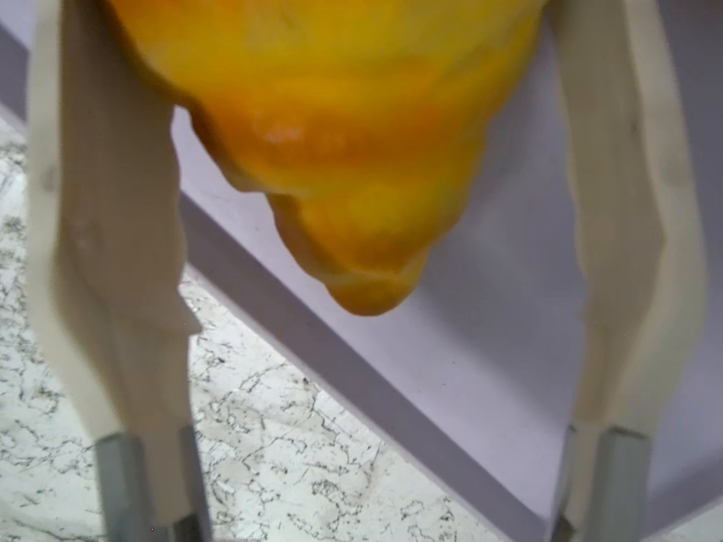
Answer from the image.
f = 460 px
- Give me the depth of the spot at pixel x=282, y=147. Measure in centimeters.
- 7.6 centimeters
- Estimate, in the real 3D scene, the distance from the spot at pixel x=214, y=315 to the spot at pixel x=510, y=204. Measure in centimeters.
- 9.0 centimeters
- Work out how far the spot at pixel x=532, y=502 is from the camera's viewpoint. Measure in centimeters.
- 16.6 centimeters
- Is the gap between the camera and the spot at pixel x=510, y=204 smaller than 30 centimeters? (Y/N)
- Y
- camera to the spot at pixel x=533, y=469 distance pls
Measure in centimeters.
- 15.9 centimeters
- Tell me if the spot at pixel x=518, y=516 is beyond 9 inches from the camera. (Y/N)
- N
